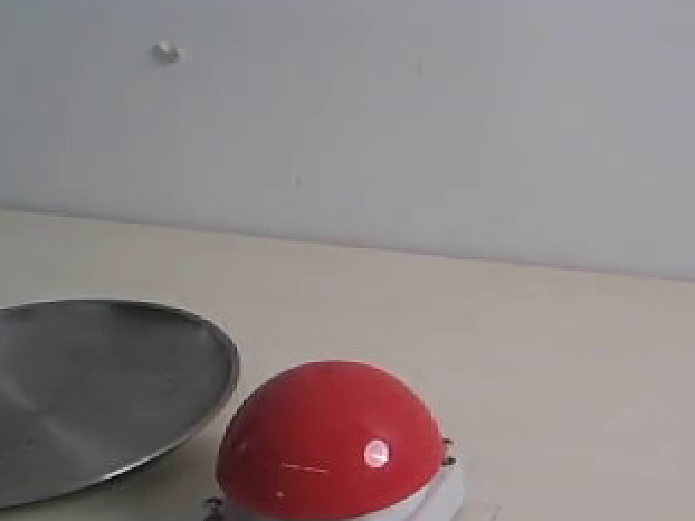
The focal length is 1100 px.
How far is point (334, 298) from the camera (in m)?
0.678
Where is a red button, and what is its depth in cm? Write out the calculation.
Position in the image: (334, 439)
Edges: (224, 441), (443, 441)
Apparent size = 443 - 224 = 219 px
True size ~ 8.5 cm
Distance from the camera = focal length * true size / apparent size = 1100 * 8.5 / 219 = 42.7 cm
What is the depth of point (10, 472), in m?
0.505
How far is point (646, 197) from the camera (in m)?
0.678
